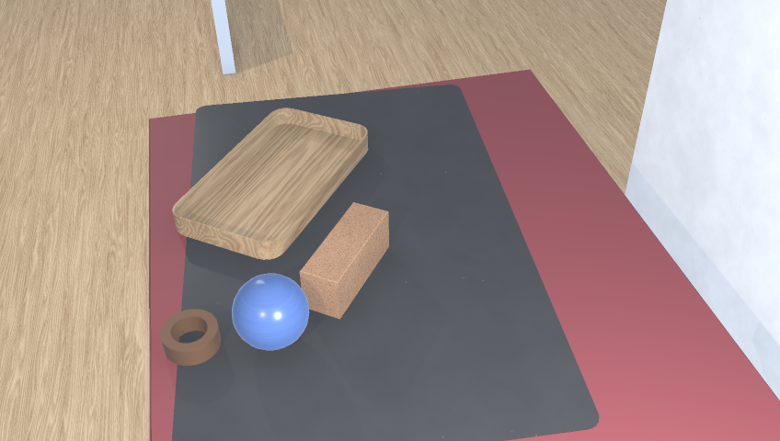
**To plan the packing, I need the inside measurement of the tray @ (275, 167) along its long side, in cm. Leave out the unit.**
23

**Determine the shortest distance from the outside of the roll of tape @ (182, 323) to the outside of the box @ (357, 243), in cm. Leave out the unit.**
8

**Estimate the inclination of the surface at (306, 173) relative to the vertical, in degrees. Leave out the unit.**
90

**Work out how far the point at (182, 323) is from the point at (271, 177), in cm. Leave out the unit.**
24

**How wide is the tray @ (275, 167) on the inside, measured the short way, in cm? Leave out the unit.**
12

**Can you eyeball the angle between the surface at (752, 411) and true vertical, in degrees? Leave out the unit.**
90

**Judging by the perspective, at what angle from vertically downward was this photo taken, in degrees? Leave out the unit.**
51

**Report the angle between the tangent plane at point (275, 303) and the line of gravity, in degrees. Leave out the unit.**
55

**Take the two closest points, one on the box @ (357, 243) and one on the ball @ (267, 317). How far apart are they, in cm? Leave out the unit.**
1

